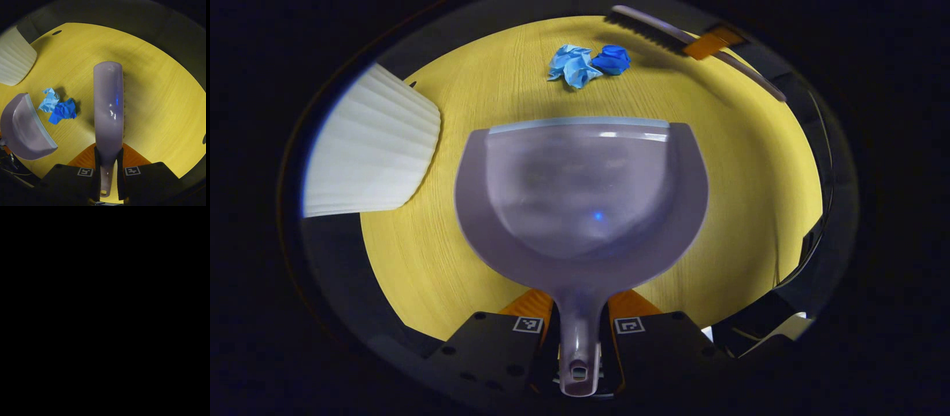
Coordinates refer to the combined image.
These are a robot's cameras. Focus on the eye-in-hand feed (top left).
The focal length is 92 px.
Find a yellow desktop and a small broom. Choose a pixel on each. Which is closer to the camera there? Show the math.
Yellow desktop: pixel (164, 100), depth ≈ 19.6 cm
Small broom: pixel (109, 108), depth ≈ 9.8 cm
Depths: 9.8 < 19.6
Closer to the camera: small broom
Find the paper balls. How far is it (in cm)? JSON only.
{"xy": [57, 107], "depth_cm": 17.3}
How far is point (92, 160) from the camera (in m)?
0.09
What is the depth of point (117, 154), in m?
0.11
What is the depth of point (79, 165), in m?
0.07
